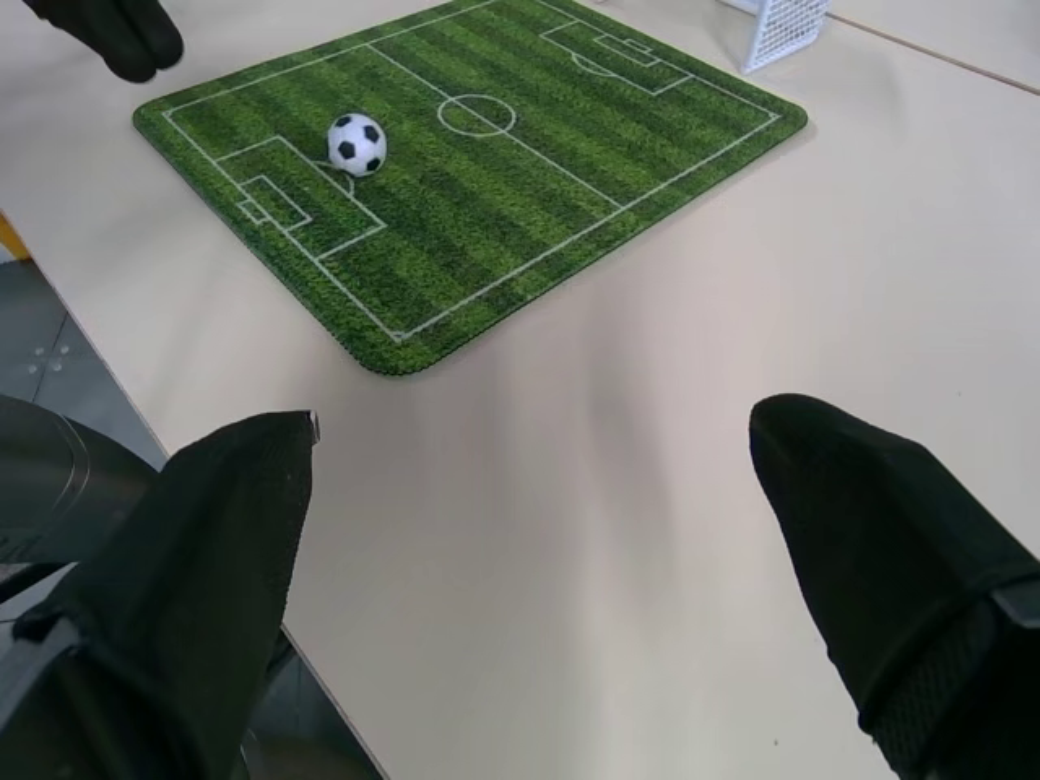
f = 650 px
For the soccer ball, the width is 23 millimetres.
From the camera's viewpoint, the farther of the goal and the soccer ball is the goal.
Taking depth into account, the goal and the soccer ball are 230 millimetres apart.
